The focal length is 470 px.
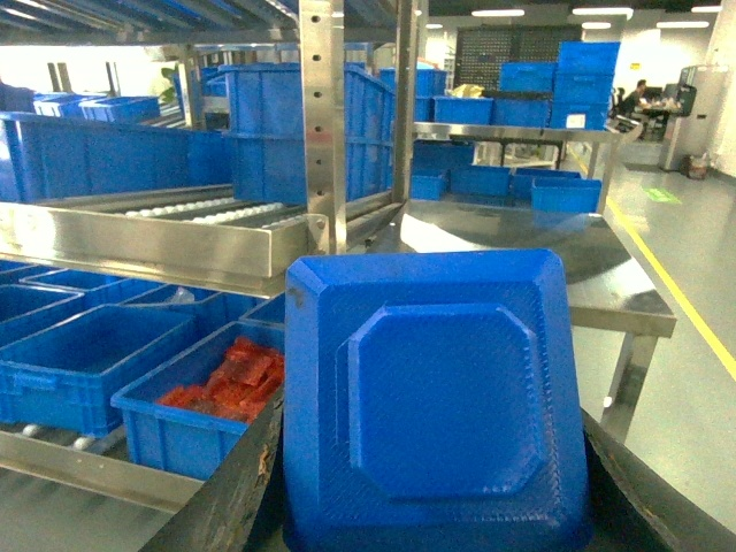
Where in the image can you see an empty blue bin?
(81,362)

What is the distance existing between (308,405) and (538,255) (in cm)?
4.2

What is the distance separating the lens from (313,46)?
65.7cm

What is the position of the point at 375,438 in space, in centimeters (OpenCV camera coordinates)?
(-0.1, 2.1, 6.6)

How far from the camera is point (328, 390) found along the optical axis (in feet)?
0.22

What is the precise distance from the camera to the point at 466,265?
7.1 cm

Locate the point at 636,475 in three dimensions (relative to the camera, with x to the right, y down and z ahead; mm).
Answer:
(36, 27, 66)

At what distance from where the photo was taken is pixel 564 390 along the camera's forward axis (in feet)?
0.23

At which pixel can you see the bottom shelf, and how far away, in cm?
(69, 461), 99.5 cm

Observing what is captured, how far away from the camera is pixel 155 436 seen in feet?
3.03

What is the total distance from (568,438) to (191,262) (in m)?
0.72

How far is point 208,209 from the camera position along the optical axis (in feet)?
3.36

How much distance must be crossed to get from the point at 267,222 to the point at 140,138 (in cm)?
38.2

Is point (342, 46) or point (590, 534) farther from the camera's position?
point (342, 46)

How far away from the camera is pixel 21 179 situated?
826 mm

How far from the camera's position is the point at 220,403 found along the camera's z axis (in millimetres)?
1090

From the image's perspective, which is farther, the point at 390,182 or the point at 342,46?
the point at 390,182

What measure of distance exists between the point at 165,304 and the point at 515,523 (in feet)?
4.87

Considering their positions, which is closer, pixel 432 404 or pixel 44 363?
pixel 432 404
